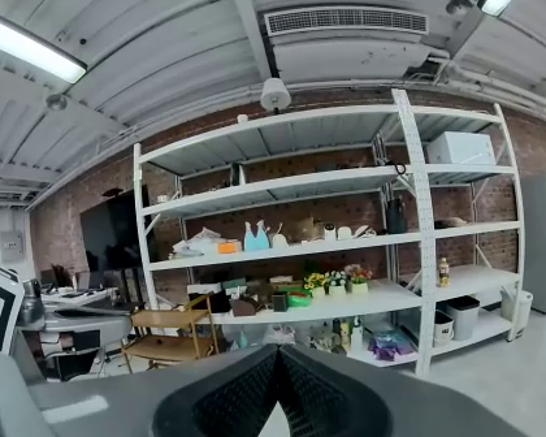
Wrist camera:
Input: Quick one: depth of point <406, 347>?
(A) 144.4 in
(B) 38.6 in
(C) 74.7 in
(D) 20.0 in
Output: B
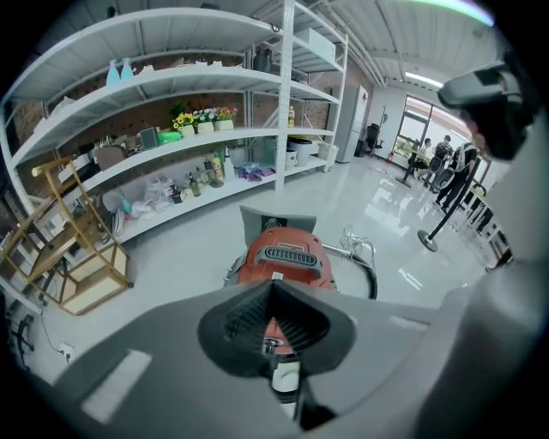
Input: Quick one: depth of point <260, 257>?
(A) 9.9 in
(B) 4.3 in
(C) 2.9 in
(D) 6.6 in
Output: A
